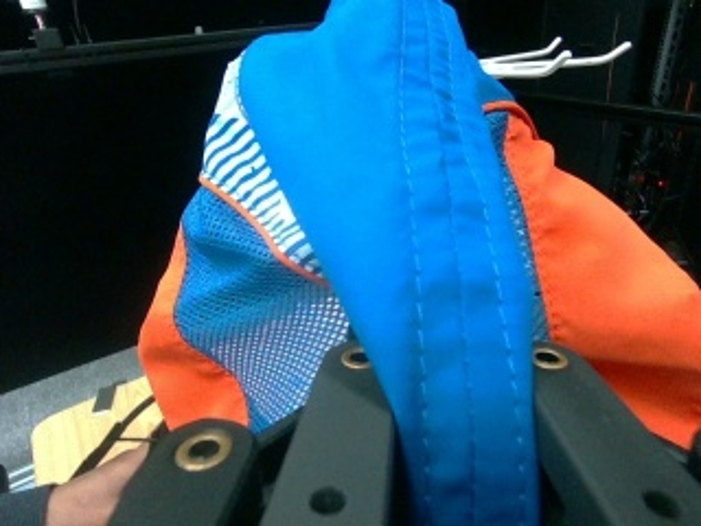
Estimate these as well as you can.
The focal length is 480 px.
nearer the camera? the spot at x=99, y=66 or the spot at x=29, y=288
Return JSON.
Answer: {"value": "spot at x=99, y=66"}
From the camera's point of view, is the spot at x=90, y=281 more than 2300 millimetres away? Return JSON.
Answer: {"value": false}
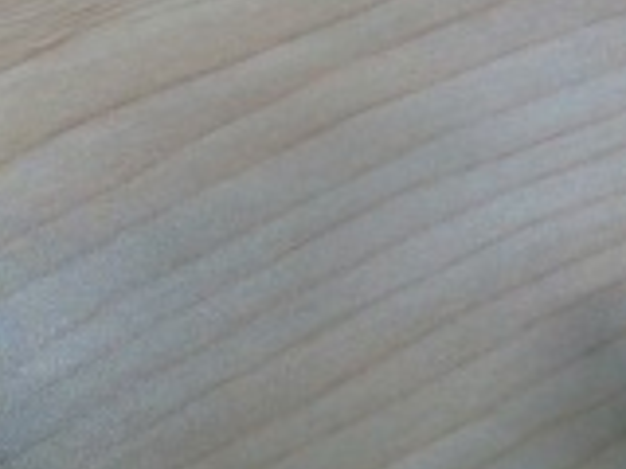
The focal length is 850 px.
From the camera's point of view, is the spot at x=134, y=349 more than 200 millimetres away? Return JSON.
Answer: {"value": false}
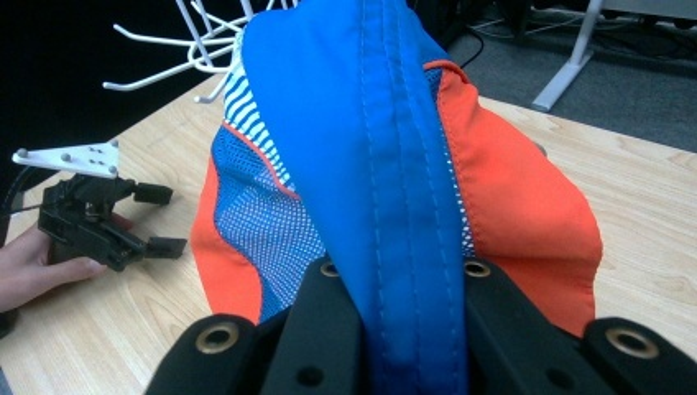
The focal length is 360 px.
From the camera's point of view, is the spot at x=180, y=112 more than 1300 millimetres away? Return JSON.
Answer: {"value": false}
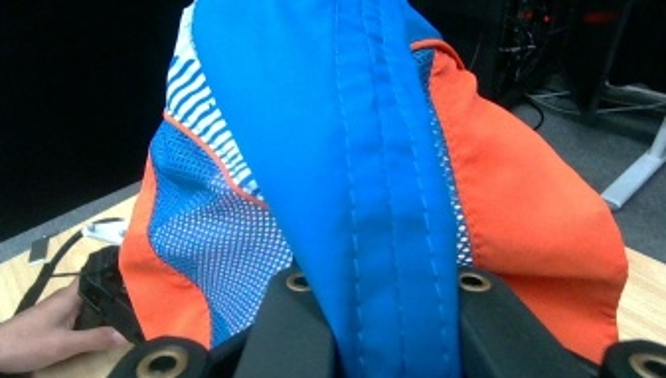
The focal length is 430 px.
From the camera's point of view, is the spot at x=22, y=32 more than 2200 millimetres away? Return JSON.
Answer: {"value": false}
